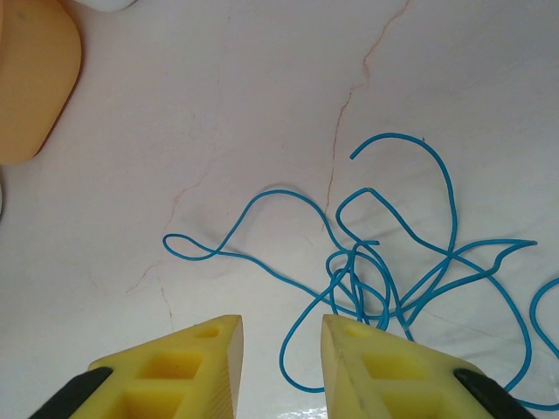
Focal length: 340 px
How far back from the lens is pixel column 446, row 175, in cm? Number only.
15.0
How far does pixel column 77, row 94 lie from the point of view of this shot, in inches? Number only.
10.8
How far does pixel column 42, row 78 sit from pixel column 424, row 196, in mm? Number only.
268
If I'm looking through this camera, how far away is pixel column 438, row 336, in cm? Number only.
15.3
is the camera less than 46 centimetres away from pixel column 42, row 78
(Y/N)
Y
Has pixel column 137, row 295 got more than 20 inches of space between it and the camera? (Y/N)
N
